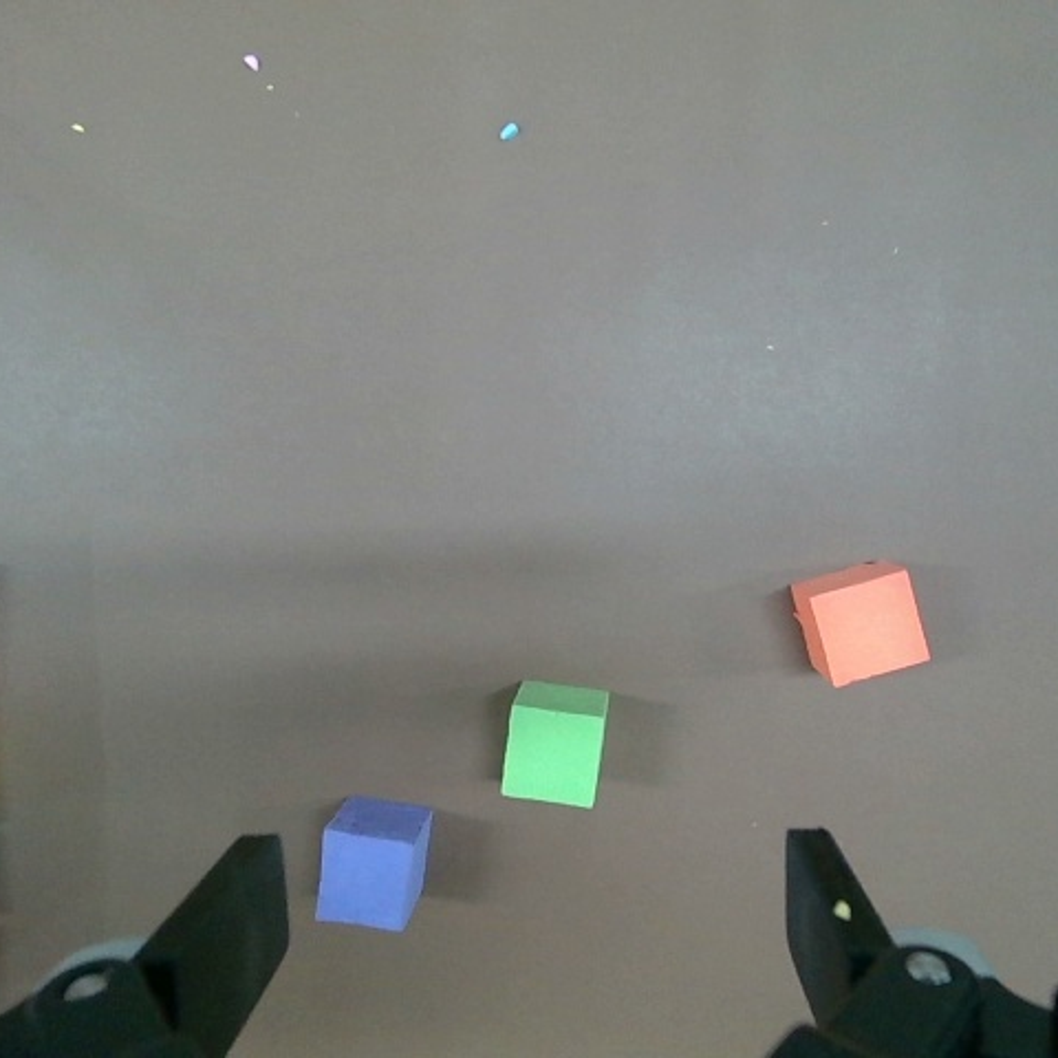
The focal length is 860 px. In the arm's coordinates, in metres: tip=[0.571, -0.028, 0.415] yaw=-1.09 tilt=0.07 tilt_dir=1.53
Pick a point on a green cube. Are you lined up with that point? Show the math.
Green cube: pixel (556, 721)
Going straight down, the gripper lands at: (607, 569)
Gap right in the picture ≈ -0.031 m
Gap up in the picture ≈ -0.088 m
Picture right, in the arm's axes = (cos(yaw), sin(yaw)) = (cos(-1.09), sin(-1.09)) = (0.462, -0.887)
Picture up, in the arm's axes = (-sin(yaw), cos(yaw)) = (0.887, 0.462)
Move = gap right * picture right + gap up * picture up = -0.031 * (0.462, -0.887) + (-0.088) * (0.887, 0.462) = (-0.092, -0.013) m
Target = tip + move = (0.571, -0.028) + (-0.092, -0.013) = (0.479, -0.041) m
Length of the move = sqrt((-0.092)^2 + (-0.013)^2) = 0.093 m
Lined up (within 0.02 m)? 0.093 >= 0.02, so no
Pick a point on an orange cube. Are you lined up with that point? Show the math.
Orange cube: pixel (860, 618)
Going straight down, the gripper lands at: (607, 569)
Gap right in the picture ≈ 0.155 m
Gap up in the picture ≈ -0.023 m
Picture right, in the arm's axes = (cos(yaw), sin(yaw)) = (cos(-1.09), sin(-1.09)) = (0.462, -0.887)
Picture up, in the arm's axes = (-sin(yaw), cos(yaw)) = (0.887, 0.462)
Move = gap right * picture right + gap up * picture up = 0.155 * (0.462, -0.887) + (-0.023) * (0.887, 0.462) = (0.051, -0.148) m
Target = tip + move = (0.571, -0.028) + (0.051, -0.148) = (0.622, -0.176) m
Length of the move = sqrt(0.051^2 + (-0.148)^2) = 0.157 m
Lined up (within 0.02 m)? 0.157 >= 0.02, so no
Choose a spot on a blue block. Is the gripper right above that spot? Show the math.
Blue block: pixel (375, 838)
Going straight down, the gripper lands at: (607, 569)
Gap right in the picture ≈ -0.149 m
Gap up in the picture ≈ -0.166 m
Picture right, in the arm's axes = (cos(yaw), sin(yaw)) = (cos(-1.09), sin(-1.09)) = (0.462, -0.887)
Picture up, in the arm's axes = (-sin(yaw), cos(yaw)) = (0.887, 0.462)
Move = gap right * picture right + gap up * picture up = -0.149 * (0.462, -0.887) + (-0.166) * (0.887, 0.462) = (-0.216, 0.055) m
Target = tip + move = (0.571, -0.028) + (-0.216, 0.055) = (0.355, 0.027) m
Length of the move = sqrt((-0.216)^2 + 0.055^2) = 0.223 m
Lined up (within 0.02 m)? 0.223 >= 0.02, so no
